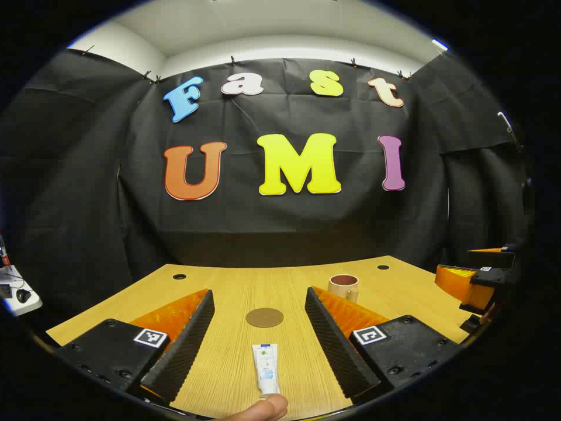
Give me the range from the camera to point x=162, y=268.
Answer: ~26.4 in
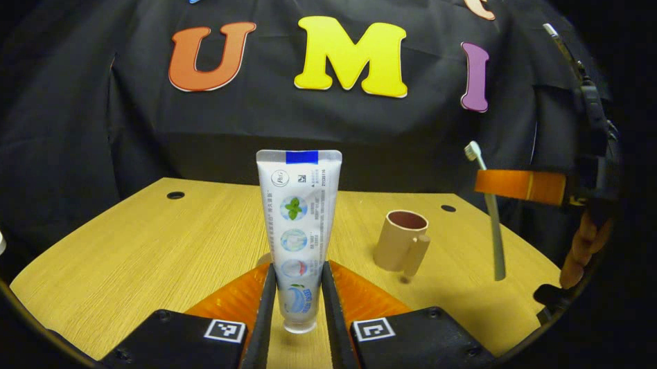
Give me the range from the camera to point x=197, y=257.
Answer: ~12.4 in
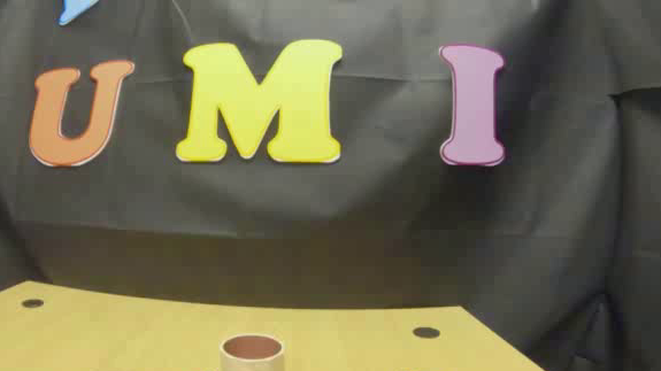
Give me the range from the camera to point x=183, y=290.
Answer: ~29.4 in
